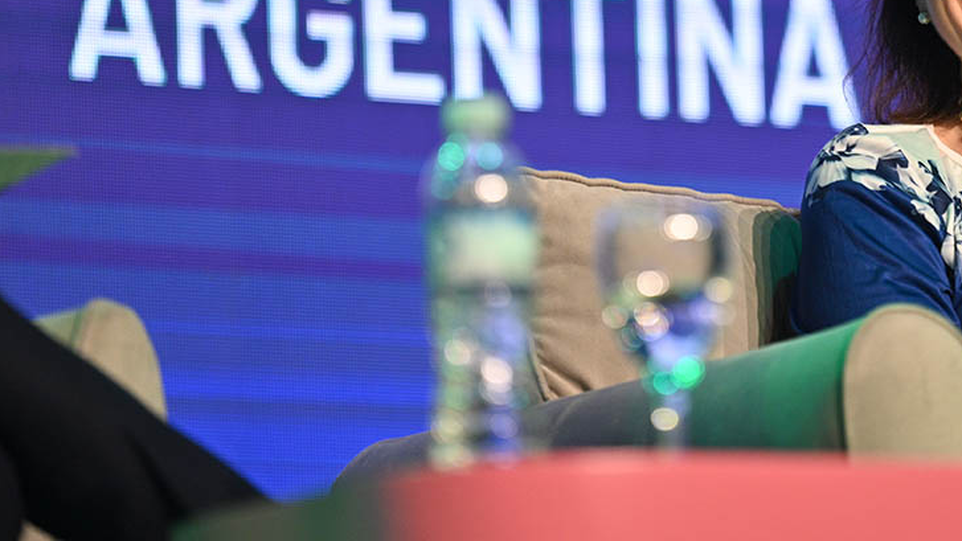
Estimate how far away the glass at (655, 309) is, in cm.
417.0
